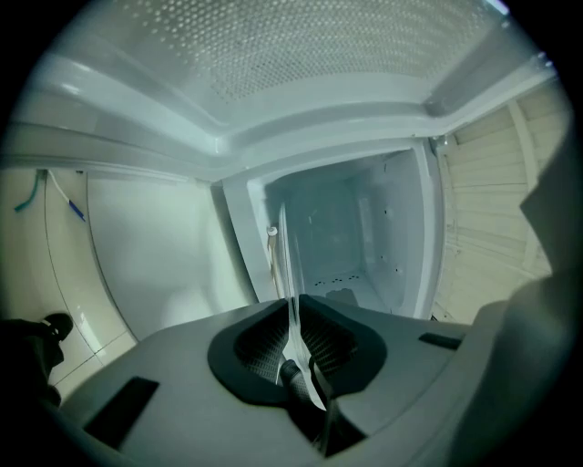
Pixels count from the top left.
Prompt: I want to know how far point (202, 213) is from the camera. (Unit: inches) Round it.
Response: 5 in

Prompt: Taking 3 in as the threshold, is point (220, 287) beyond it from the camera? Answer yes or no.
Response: Yes

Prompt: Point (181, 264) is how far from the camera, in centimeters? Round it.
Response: 10 cm

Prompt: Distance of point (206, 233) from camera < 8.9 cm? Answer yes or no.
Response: No

